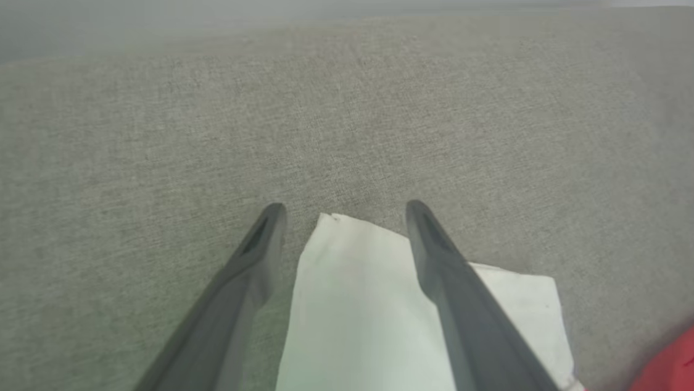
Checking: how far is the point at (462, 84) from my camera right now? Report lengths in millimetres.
It's about 203 mm away.
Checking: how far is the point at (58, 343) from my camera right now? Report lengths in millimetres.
It's about 121 mm away.
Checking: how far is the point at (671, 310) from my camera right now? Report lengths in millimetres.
It's about 186 mm away.
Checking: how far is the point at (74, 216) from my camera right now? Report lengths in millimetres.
It's about 136 mm away.
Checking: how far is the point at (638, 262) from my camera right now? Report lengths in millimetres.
It's about 189 mm away.
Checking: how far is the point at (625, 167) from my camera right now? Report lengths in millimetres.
It's about 212 mm away.
